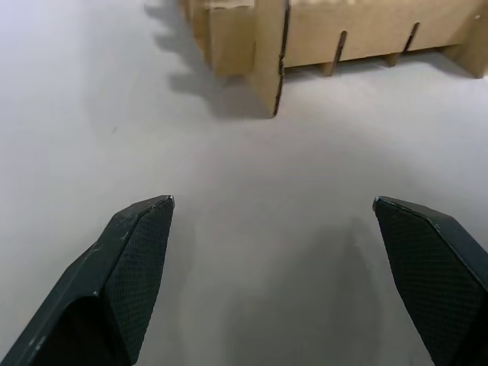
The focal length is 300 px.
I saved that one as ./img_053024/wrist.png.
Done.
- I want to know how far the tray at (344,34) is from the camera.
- 0.151 metres.
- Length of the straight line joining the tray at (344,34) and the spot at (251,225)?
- 0.114 metres.
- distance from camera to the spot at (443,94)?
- 0.159 metres.
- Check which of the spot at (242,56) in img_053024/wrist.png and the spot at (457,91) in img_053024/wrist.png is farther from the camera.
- The spot at (457,91) in img_053024/wrist.png.
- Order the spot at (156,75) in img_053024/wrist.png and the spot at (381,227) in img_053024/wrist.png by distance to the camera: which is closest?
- The spot at (381,227) in img_053024/wrist.png.
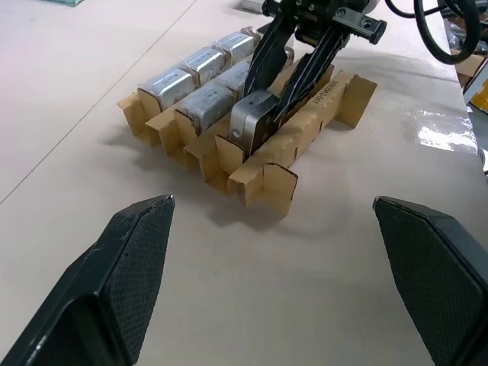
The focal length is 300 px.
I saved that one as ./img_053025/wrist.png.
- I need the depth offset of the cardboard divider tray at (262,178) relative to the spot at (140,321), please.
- 0.149 metres.
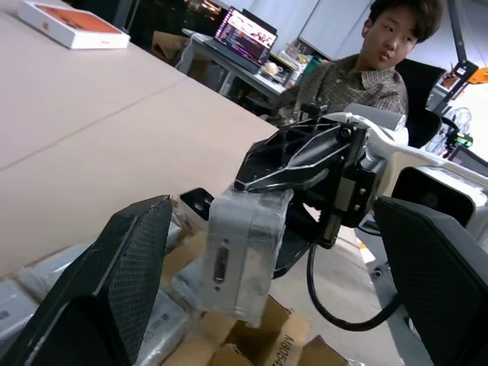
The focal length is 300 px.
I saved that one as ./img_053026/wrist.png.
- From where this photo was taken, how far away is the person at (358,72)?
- 0.994 metres.
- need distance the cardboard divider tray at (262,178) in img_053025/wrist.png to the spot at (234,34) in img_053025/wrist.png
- 0.182 metres.
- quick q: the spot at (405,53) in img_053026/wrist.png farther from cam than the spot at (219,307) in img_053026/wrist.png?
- Yes.
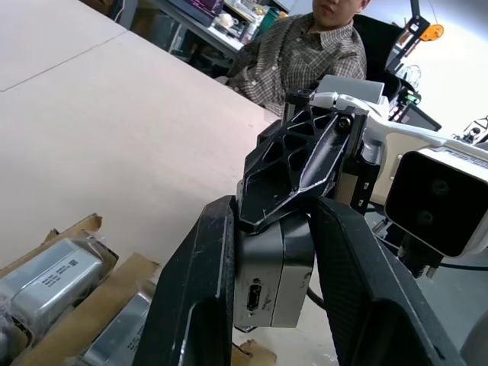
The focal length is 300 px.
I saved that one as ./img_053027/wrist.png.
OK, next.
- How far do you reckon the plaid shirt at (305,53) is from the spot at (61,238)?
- 0.997 metres.
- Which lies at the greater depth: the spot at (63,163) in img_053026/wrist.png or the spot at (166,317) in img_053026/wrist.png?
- The spot at (63,163) in img_053026/wrist.png.
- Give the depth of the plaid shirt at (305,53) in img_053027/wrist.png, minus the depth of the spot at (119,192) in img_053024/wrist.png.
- 0.881 metres.
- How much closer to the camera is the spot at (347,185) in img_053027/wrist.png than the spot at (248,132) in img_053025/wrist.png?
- 0.077 metres.
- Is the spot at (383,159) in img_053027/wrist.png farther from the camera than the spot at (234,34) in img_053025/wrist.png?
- No.
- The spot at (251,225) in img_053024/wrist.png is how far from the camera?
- 0.100 metres.
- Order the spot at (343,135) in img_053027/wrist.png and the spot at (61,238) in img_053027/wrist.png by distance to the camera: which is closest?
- The spot at (343,135) in img_053027/wrist.png.
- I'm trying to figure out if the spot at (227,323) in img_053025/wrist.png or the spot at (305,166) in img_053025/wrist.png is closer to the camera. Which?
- The spot at (227,323) in img_053025/wrist.png.
